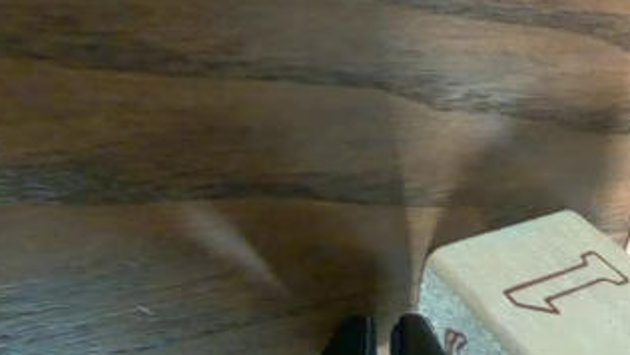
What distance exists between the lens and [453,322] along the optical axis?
88mm

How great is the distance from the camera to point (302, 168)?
0.261ft

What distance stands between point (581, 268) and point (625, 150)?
2.9 cm

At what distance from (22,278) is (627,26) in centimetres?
8.6

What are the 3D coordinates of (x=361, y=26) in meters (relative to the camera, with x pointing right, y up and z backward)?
(0.005, 0.017, -0.073)

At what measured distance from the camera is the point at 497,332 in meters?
0.080

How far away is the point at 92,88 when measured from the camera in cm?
6.4

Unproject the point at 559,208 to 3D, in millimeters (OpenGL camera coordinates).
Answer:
(41, -5, -106)

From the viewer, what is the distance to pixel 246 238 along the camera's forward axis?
82 millimetres

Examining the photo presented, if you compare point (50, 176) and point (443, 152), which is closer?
point (50, 176)

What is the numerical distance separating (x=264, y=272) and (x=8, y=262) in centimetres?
2.9

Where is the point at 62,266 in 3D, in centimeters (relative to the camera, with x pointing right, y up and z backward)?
(-2.7, -0.9, -7.3)

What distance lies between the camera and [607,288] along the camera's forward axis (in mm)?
84

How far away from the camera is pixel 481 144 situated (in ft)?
0.297

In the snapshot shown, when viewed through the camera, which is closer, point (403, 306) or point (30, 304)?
point (30, 304)

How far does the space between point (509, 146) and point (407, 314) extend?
0.093ft

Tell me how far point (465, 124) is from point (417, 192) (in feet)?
0.038

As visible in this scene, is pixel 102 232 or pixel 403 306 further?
pixel 403 306

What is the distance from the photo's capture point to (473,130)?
0.291 feet

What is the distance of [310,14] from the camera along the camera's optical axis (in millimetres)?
70
